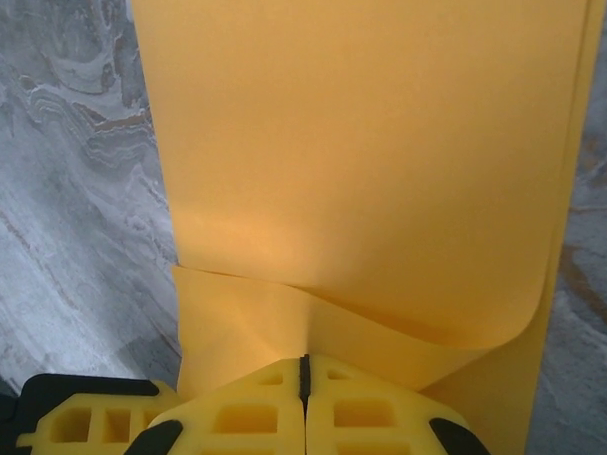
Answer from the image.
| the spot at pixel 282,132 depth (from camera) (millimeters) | 81 |
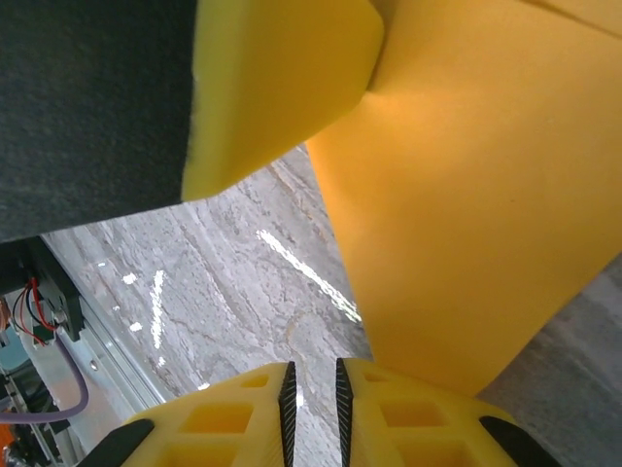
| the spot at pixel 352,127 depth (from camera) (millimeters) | 75 |
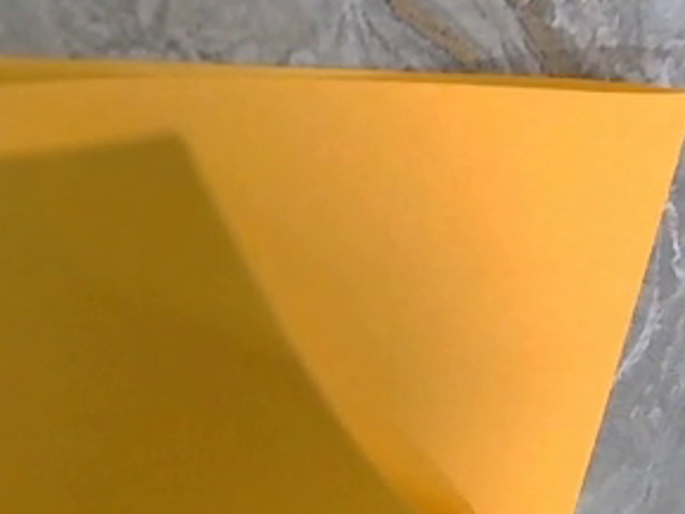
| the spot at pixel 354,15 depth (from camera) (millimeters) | 66 |
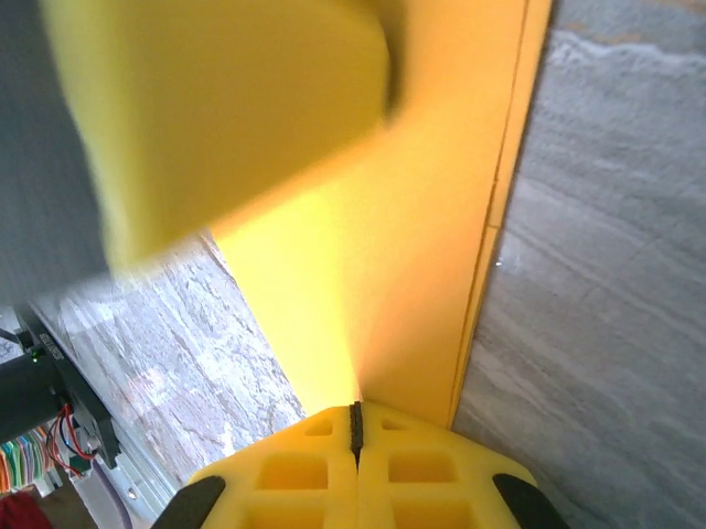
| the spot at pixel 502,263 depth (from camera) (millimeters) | 60 |
